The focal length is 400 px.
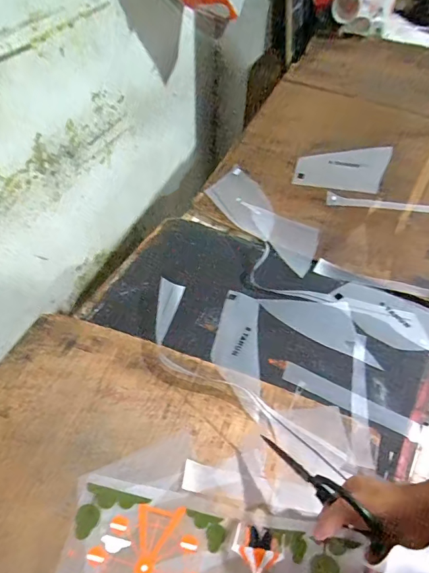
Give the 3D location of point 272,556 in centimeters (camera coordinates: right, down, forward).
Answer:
(7.1, 33.6, 44.6)

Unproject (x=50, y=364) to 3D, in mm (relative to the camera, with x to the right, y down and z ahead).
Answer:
(-274, 137, 636)

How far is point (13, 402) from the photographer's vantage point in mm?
581

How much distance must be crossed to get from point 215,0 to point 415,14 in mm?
1547

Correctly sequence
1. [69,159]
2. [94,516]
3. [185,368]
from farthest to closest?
[69,159] > [185,368] > [94,516]

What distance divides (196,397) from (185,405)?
22 mm

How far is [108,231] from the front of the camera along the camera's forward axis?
1316 mm

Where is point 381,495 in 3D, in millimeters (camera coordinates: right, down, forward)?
(178, 227, 402)

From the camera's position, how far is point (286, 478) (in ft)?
1.73

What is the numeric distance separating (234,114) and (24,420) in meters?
1.47

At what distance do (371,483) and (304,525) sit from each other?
0.344 ft

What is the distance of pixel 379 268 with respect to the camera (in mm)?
817

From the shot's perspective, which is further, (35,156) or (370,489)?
(35,156)

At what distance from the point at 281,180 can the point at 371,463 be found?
2.112 ft

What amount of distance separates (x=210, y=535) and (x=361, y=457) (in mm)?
243

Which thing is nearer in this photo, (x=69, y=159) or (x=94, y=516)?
(x=94, y=516)

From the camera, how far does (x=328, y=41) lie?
4.118 ft

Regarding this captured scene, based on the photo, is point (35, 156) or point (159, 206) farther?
point (159, 206)

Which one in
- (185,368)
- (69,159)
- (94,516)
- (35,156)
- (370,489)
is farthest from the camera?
(69,159)

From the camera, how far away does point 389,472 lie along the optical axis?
1.804 feet

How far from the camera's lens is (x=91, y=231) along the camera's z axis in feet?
3.93

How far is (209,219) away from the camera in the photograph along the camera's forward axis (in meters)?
0.91

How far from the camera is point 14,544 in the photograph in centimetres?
44.9
